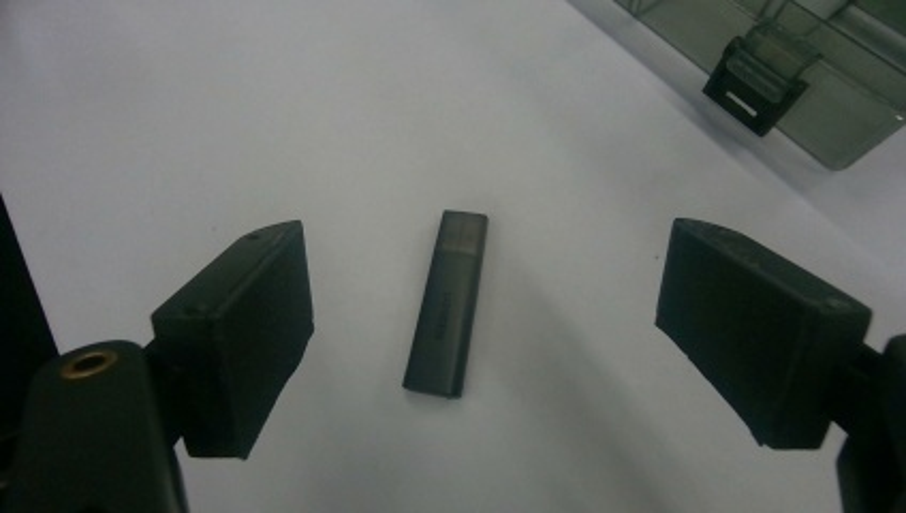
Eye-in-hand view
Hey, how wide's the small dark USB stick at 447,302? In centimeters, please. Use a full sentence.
Measured across, the small dark USB stick at 447,302 comes to 1.6 centimeters.
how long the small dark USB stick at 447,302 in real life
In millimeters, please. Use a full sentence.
The length of the small dark USB stick at 447,302 is about 61 millimeters.
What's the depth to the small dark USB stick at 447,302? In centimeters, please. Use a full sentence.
From the lens, the small dark USB stick at 447,302 is about 14.7 centimeters away.
